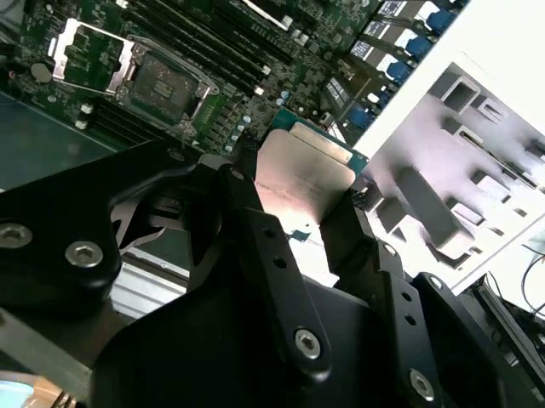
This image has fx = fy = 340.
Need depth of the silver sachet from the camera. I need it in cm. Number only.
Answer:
not in this picture
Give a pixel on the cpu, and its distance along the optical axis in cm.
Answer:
[302, 178], 14.4 centimeters
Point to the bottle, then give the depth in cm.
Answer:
not found
